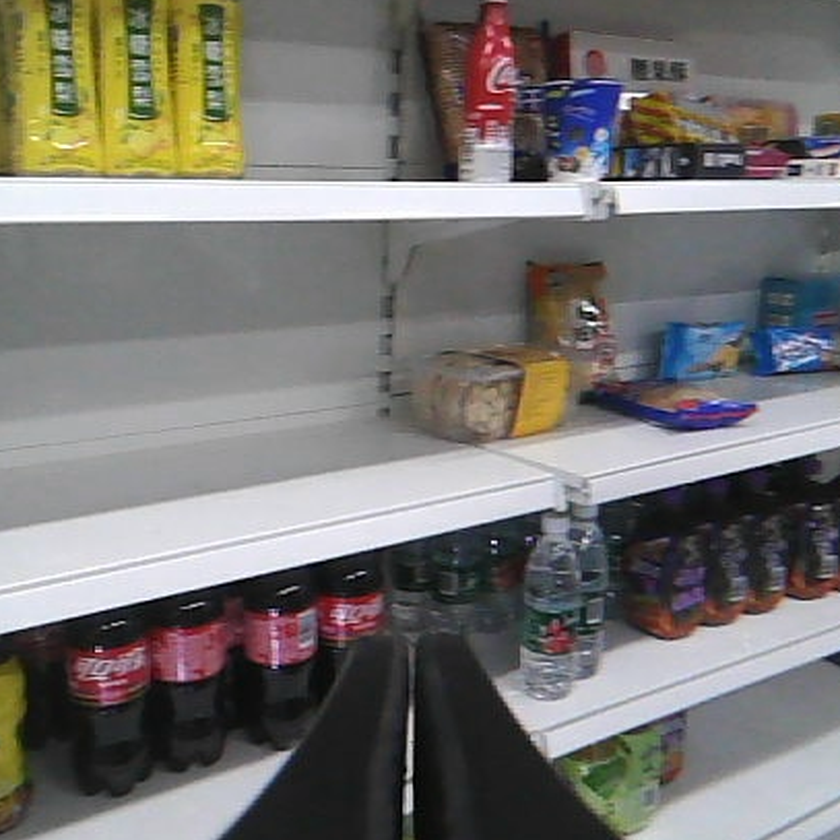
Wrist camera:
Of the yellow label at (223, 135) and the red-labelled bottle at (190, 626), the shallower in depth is the yellow label.
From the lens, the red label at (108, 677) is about 96.0 cm away.
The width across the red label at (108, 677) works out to 7.2 cm.
